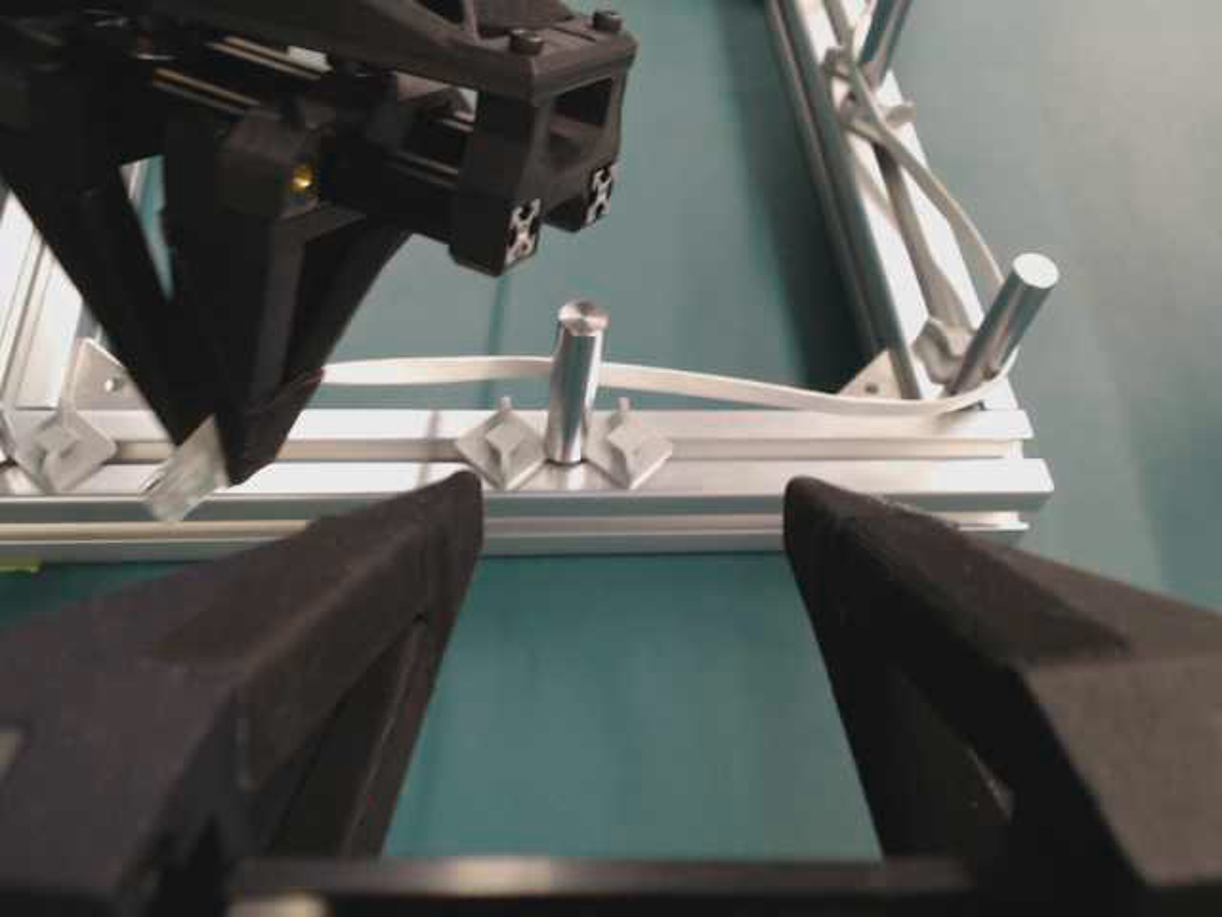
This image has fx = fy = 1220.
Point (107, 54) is 7 inches above the table.
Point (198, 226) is 6 inches above the table.
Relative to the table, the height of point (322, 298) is 5 inches.
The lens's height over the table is 11 inches.
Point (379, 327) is 0 inches above the table.
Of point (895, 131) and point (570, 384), point (895, 131) is lower.
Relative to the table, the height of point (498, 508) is 1 inch.
